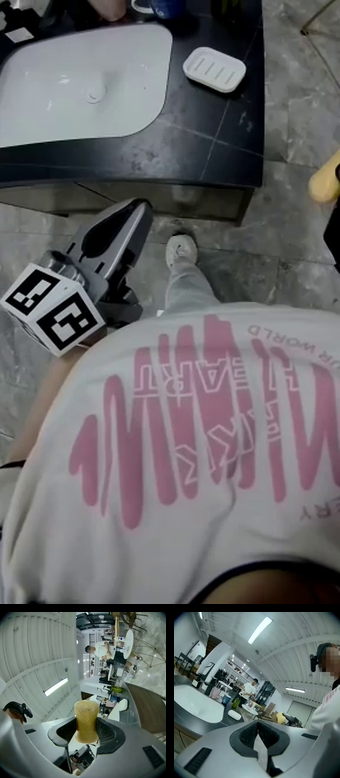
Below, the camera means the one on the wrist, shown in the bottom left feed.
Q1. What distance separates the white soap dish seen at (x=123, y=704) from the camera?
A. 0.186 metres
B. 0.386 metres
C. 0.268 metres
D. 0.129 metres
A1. C

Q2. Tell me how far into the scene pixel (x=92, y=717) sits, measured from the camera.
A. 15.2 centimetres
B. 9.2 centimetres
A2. B

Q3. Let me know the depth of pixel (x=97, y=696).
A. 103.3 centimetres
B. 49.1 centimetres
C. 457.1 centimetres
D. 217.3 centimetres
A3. C

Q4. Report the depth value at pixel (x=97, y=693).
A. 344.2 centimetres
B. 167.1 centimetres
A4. A

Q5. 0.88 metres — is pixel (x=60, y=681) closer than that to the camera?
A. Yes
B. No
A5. B

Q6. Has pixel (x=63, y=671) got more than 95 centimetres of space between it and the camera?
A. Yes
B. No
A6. A

